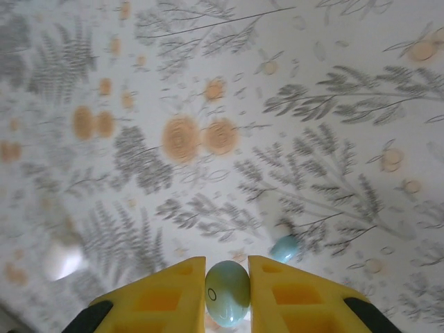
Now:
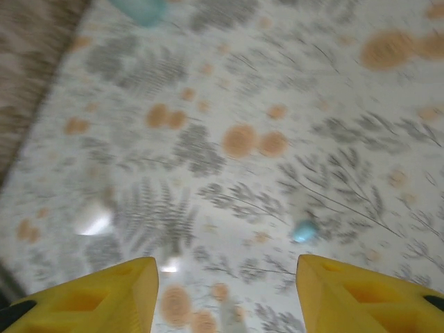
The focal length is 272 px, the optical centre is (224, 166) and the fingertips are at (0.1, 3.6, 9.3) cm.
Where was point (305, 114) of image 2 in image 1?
[252, 87]
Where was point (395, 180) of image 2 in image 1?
[389, 161]
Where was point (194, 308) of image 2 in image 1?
out of view
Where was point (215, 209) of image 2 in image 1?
[180, 230]
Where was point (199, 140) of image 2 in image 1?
[137, 146]
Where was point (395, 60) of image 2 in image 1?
out of view
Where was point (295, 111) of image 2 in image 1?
[238, 84]
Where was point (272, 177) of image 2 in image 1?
[232, 181]
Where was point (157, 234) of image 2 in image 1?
[131, 265]
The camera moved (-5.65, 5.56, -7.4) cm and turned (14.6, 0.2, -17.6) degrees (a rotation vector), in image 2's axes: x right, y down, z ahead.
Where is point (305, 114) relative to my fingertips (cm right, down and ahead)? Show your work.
In image 1: (252, 87)
Lens distortion: small
Without the rotation = (252, 87) rotated by (-14.6, -0.2, 17.6) degrees = (261, 169)
Disparity in y = 169 − 114 = 55 px
Pixels from centre = 169 − 166 = 3 px
Depth = (focal length × move down − pixels from centre × move ahead) ÷ disparity = (272 × 5.56 − 3 × (-7.4)) ÷ 55 = (1512.32 − (-22.2)) ÷ 55 = 1534.52 ÷ 55 = 27.9 cm
Right of the camera = (x − centre x) × depth ÷ focal length = (305 − 224) × 27.9 ÷ 272 = 8.3 cm
Down from the camera = (y − centre y) × depth ÷ focal length = (114 − 166) × 27.9 ÷ 272 = -5.3 cm
From the fingertips = (right, down, depth) − fingertips = (8.3, -5.3, 27.9) − (0.1, 3.6, 9.3) = (8.2, -8.9, 18.6) cm
Is that point where the fingertips would close? no
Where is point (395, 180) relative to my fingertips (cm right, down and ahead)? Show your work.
In image 1: (389, 161)
Lens distortion: small
Without the rotation = (389, 161) rotated by (-14.6, -0.2, 17.6) degrees = (379, 284)
Disparity in y = 284 − 180 = 104 px
Pixels from centre = 284 − 166 = 118 px
Depth = (focal length × move down − pixels from centre × move ahead) ÷ disparity = (272 × 5.56 − 118 × (-7.4)) ÷ 104 = (1512.32 − (-873.2)) ÷ 104 = 2385.52 ÷ 104 = 22.9 cm
Right of the camera ≈ 14.7 cm
Down from the camera ≈ 1.2 cm
From the fingertips = (right, down, depth) − fingertips = (14.7, 1.2, 22.9) − (0.1, 3.6, 9.3) = (14.6, -2.4, 13.6) cm
Is that point where the fingertips would close? no
